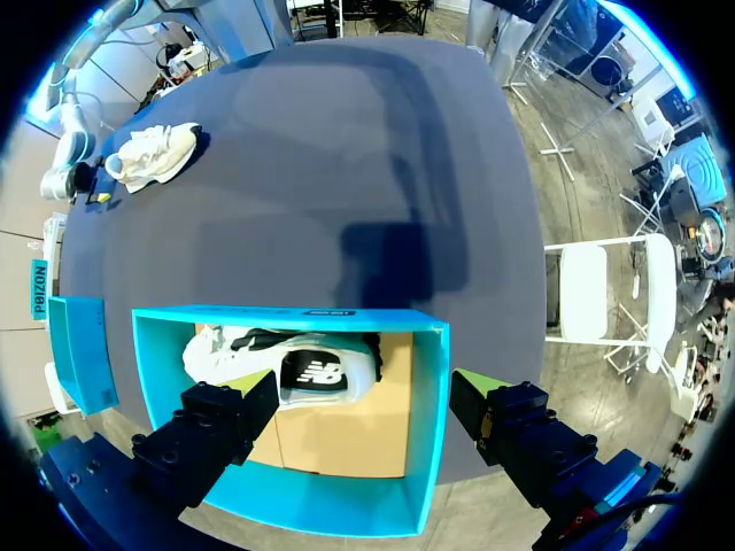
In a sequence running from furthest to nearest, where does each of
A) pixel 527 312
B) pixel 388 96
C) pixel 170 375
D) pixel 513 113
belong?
pixel 513 113 → pixel 388 96 → pixel 527 312 → pixel 170 375

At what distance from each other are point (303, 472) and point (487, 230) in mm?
507

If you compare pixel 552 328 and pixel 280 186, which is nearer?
pixel 280 186

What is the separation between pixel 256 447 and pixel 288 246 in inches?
13.85

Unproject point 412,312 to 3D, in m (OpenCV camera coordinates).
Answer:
(0.058, 0.038, 0.290)

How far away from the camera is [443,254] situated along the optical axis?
0.336 metres

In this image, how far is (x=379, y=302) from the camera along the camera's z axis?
33.5 centimetres

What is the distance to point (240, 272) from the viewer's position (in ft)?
1.124

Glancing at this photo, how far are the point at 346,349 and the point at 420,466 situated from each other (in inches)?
6.99

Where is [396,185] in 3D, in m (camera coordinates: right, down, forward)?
(0.047, -0.144, 0.344)

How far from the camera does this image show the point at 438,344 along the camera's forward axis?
19.9cm

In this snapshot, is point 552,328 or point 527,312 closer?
point 527,312

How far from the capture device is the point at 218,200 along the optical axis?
13.83 inches

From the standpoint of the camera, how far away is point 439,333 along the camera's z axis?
0.196 meters

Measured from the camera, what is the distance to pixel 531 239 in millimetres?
334

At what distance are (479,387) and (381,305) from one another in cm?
24.9

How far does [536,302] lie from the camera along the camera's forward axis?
0.328m

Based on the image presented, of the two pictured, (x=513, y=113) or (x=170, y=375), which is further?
(x=513, y=113)

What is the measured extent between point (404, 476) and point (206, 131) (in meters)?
0.775

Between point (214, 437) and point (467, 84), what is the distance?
61.6cm

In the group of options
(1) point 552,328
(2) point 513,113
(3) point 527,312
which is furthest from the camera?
(2) point 513,113

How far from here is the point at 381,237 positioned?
0.340 m

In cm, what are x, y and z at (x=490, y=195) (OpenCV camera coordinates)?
(20.4, -13.9, 34.0)
